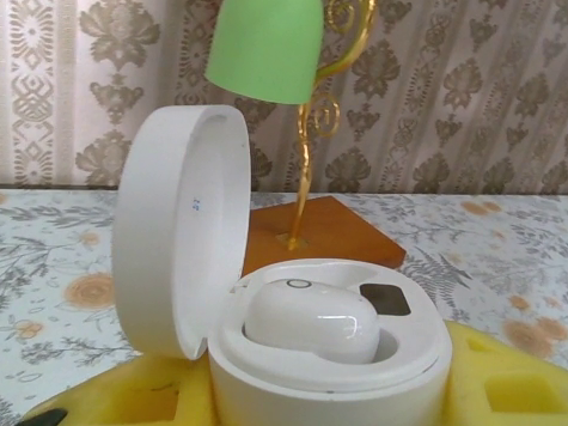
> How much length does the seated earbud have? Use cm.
2.1
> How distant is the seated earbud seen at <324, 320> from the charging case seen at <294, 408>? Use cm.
1.3
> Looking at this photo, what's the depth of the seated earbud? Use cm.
6.8
